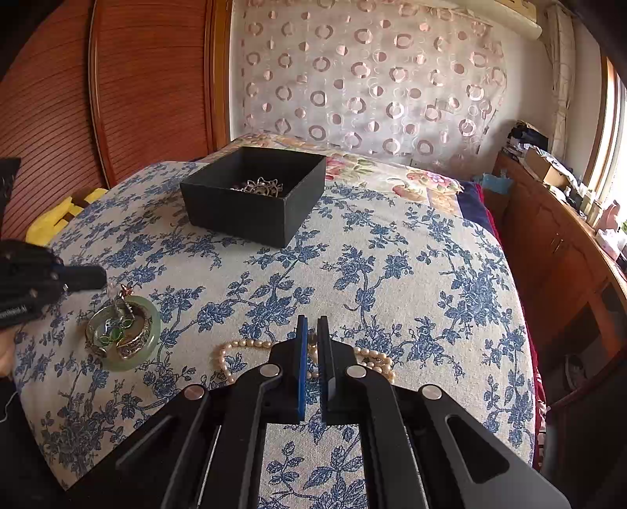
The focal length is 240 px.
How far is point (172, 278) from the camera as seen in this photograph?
20.1cm

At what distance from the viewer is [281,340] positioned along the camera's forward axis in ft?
0.55

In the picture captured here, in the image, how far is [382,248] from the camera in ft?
0.81

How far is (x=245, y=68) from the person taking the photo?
161.1 cm

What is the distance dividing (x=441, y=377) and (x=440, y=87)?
6.802 feet

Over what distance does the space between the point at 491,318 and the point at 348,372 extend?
0.634 feet

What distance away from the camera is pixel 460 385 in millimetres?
140

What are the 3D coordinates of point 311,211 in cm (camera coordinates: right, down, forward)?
(-0.1, -6.4, 28.8)

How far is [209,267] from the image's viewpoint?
0.21m

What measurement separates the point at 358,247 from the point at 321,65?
2034mm

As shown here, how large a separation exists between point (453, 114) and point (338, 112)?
3.171 ft

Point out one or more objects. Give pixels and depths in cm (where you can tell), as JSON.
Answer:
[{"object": "pearls", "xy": [249, 343], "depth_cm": 16.3}, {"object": "bangles", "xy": [123, 333]}]

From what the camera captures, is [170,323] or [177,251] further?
[177,251]

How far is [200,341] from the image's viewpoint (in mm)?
160

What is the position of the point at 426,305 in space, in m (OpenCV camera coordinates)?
(0.101, 0.036, 0.195)

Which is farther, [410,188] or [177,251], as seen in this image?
[410,188]

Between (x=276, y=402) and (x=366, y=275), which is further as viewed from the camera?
(x=366, y=275)

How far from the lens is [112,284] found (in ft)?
0.61
